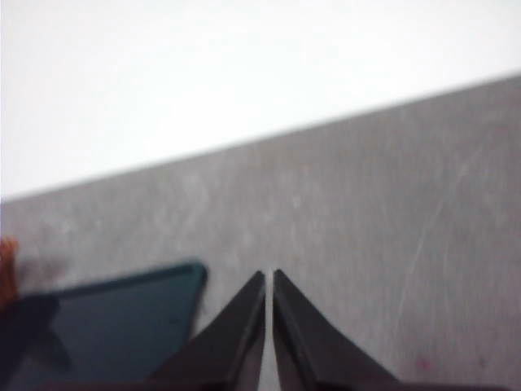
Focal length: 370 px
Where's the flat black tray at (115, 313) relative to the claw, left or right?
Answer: left
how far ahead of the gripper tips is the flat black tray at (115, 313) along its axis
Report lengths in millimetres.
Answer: approximately 221 millimeters
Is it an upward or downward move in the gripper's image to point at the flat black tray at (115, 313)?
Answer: down
